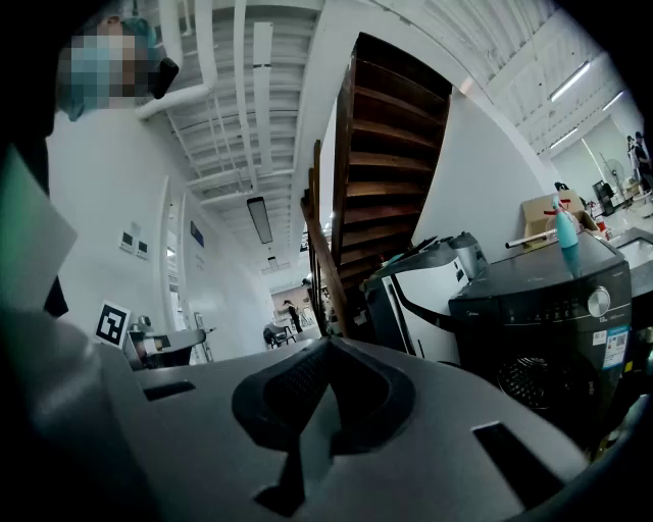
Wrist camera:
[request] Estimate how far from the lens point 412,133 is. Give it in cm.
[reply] 120 centimeters.
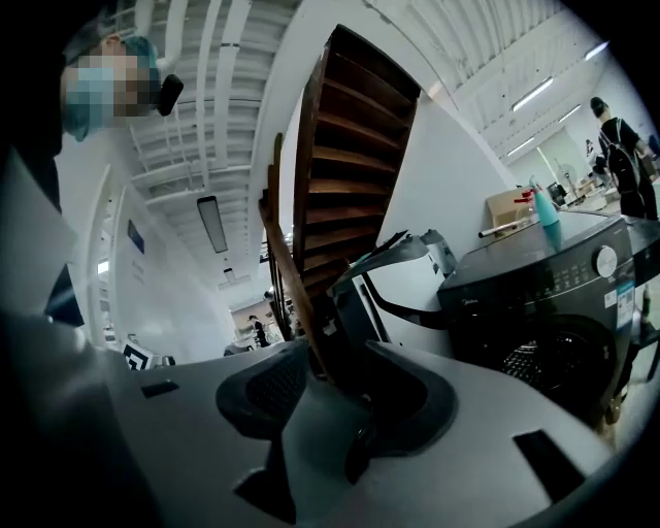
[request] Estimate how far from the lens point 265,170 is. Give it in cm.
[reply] 139 centimeters.
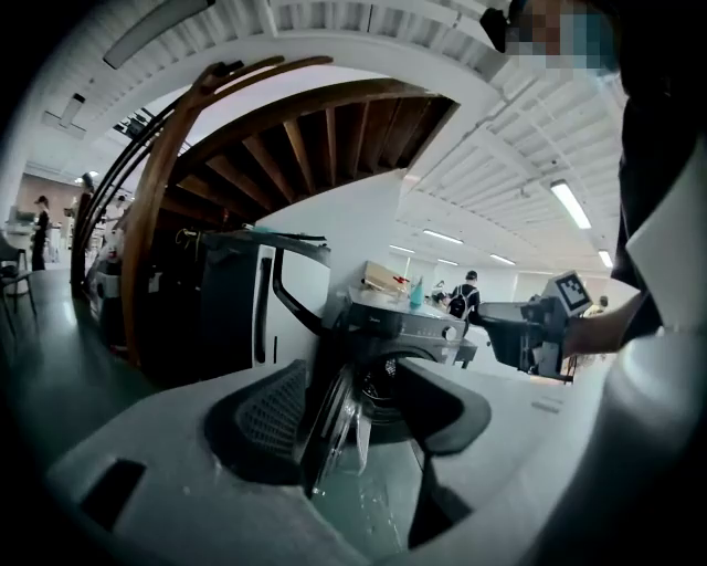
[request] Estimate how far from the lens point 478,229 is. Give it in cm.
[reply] 348 centimeters.
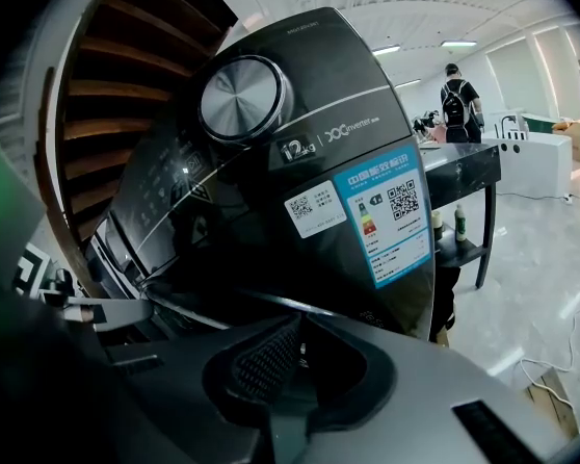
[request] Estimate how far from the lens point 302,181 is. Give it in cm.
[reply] 11 centimeters.
